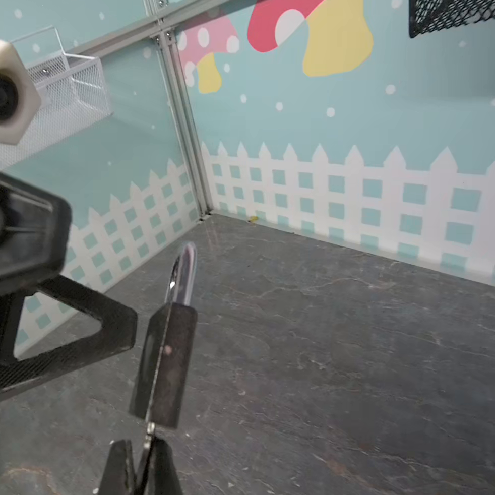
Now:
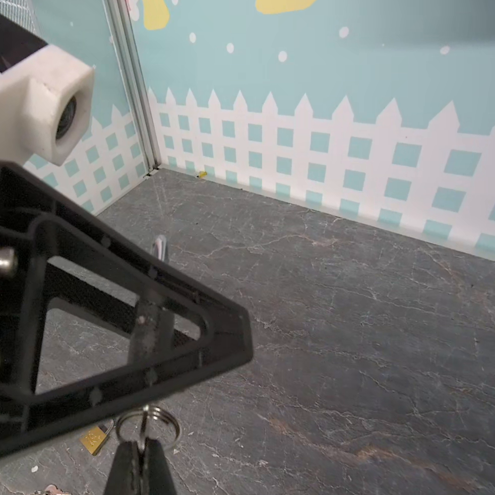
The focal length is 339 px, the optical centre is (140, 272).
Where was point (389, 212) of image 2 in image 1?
[453, 256]
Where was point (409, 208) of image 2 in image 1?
[474, 253]
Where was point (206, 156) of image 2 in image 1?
[257, 202]
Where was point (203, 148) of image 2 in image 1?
[254, 195]
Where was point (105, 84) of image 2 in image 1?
[162, 141]
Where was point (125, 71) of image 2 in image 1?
[180, 129]
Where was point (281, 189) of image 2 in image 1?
[334, 233]
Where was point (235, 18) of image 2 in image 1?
[284, 81]
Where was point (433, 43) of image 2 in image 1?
[483, 96]
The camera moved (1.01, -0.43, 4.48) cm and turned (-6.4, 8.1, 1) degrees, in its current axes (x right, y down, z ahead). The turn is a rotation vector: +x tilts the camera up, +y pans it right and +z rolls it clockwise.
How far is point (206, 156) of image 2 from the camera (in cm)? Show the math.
In image 1: (257, 202)
Lens distortion: small, but non-square pixels can throw off triangulation
Estimated depth ≈ 75.6 cm
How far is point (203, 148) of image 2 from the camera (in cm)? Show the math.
In image 1: (254, 195)
Lens distortion: small, but non-square pixels can throw off triangulation
Estimated depth ≈ 74.9 cm
